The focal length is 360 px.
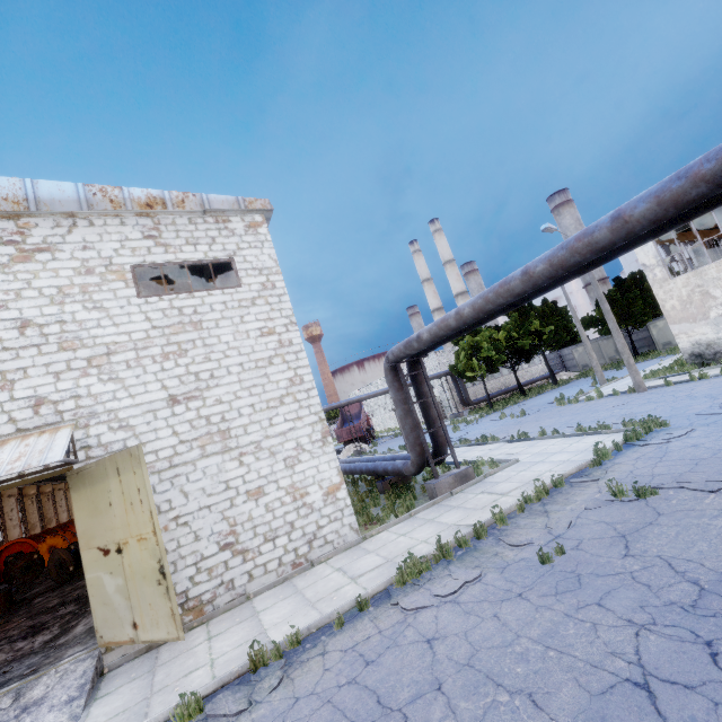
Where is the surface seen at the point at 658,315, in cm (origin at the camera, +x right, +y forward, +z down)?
(3487, 4234, -536)

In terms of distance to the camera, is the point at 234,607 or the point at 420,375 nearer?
the point at 234,607

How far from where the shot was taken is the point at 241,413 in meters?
10.4

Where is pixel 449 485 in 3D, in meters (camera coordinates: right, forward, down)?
(2.97, 12.12, 4.18)

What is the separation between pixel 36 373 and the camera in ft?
28.6

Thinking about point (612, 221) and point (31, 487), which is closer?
point (612, 221)

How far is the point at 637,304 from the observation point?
3825 cm

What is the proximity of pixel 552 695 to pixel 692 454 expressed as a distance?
8.19 m

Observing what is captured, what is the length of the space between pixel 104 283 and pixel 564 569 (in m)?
12.4

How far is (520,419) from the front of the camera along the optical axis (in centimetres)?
2412

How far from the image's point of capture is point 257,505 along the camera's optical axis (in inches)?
391

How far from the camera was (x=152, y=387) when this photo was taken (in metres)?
9.66

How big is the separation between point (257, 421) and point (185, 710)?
626 centimetres

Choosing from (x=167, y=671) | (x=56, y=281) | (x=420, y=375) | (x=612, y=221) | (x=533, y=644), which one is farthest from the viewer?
(x=420, y=375)

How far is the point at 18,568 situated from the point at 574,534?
27.2m

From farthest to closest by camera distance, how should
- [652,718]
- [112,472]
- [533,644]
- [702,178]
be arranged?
[112,472] > [702,178] > [533,644] > [652,718]

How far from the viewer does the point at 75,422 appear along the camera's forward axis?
8711 mm

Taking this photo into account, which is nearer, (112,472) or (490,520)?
(112,472)

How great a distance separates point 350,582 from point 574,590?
459cm

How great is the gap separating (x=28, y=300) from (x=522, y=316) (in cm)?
4303

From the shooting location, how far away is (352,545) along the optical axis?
33.6 ft

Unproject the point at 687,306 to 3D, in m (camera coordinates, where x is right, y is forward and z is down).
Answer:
(18.66, 20.62, -3.13)

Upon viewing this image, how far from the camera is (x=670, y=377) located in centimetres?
2136
